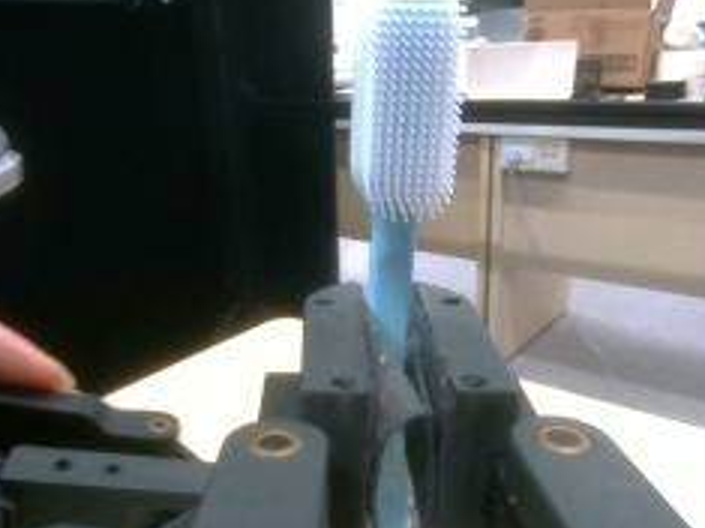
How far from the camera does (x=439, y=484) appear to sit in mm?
81

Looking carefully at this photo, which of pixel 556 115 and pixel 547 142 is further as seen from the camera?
pixel 547 142

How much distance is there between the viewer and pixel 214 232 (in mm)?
1492

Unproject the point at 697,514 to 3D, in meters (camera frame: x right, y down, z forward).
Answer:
(0.198, 0.145, 0.375)

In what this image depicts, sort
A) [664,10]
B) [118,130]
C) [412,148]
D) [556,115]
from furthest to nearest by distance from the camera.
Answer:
[664,10] → [118,130] → [556,115] → [412,148]

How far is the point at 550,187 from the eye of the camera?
4.916 ft

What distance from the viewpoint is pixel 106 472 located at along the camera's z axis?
133 millimetres

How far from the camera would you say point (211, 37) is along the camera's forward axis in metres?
1.329

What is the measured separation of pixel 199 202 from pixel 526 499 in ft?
4.709

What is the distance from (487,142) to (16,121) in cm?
99.6

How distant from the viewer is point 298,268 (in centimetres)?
146.3

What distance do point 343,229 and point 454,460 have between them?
5.779 feet

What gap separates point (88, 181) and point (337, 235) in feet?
1.682

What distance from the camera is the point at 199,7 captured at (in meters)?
1.317

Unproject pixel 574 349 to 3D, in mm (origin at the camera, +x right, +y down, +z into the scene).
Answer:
(622, 242, 1850)

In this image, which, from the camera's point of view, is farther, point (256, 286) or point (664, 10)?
point (664, 10)

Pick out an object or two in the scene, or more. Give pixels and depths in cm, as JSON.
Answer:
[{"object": "blue toothbrush", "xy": [406, 100], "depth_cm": 8.6}]

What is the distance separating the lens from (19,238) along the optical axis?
1.173 m
